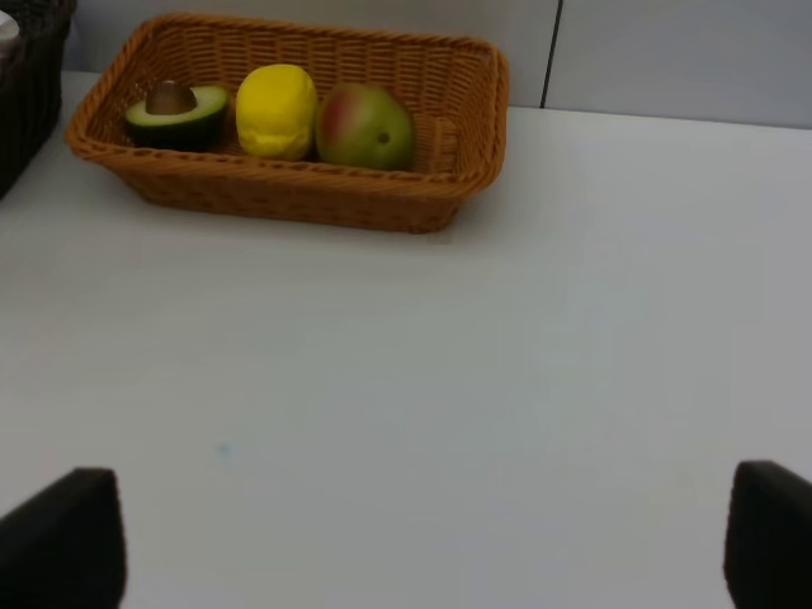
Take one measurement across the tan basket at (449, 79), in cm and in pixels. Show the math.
Real size ~ 28.5 cm
Opposite edges: (81, 104), (504, 140)
Size in pixels = sqrt((504 - 81)**2 + (140 - 104)**2) = 425 px
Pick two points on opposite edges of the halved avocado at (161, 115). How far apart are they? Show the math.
Real size ~ 6.7 cm
Opposite edges: (126, 114), (223, 119)
Size in pixels = sqrt((223 - 126)**2 + (119 - 114)**2) = 97 px
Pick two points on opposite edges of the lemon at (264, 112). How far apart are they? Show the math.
Real size ~ 5.3 cm
Opposite edges: (236, 112), (315, 112)
Size in pixels = 315 - 236 = 79 px
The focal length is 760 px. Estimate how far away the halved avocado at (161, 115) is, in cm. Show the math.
Depth = focal length * real size / size in pixels = 760 * 6.7 / 97 = 52.5 cm
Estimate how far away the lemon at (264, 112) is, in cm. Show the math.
Depth = focal length * real size / size in pixels = 760 * 5.3 / 79 = 51.0 cm
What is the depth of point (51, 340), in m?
0.46
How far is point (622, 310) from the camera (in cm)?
48.5
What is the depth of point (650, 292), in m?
0.50
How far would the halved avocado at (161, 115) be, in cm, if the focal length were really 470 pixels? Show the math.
Depth = focal length * real size / size in pixels = 470 * 6.7 / 97 = 32.5 cm
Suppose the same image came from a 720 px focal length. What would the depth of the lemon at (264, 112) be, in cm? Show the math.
Depth = focal length * real size / size in pixels = 720 * 5.3 / 79 = 48.3 cm
